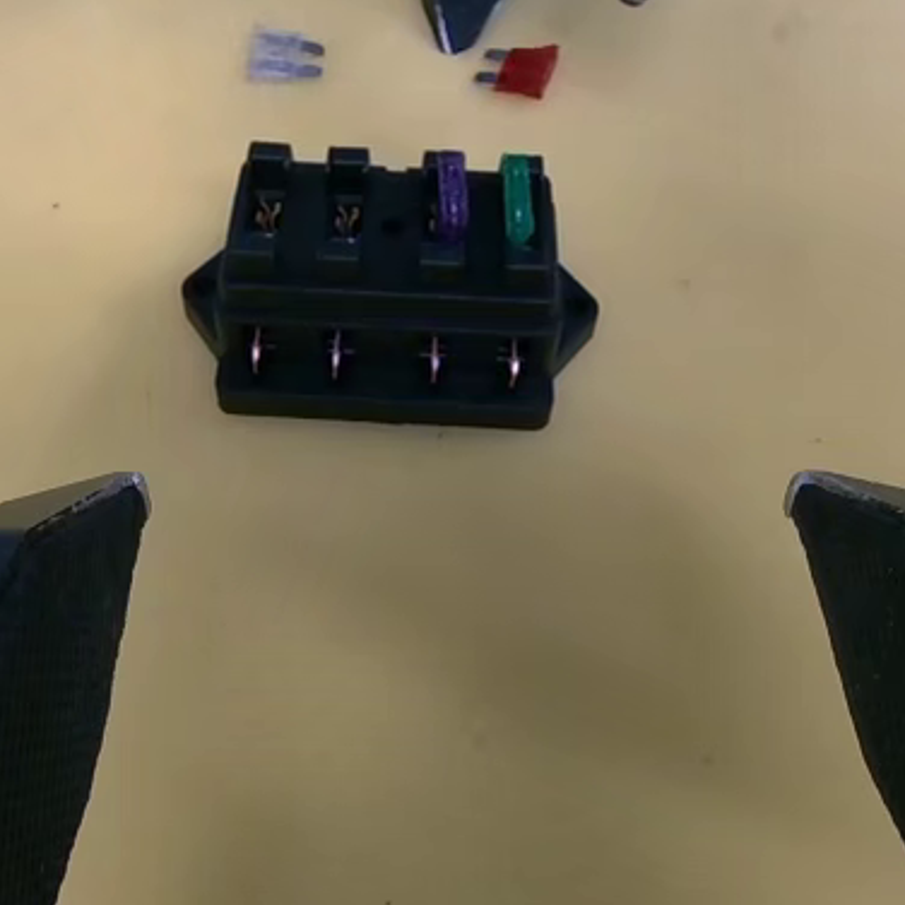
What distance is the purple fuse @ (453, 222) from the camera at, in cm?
17.0 centimeters
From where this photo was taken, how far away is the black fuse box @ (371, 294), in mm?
167 millimeters
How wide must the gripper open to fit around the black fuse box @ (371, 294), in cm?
4.8 centimeters
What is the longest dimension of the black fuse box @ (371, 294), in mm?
81 millimeters
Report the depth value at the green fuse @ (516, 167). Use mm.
176 millimeters
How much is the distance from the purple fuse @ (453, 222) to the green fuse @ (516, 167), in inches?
0.7 inches
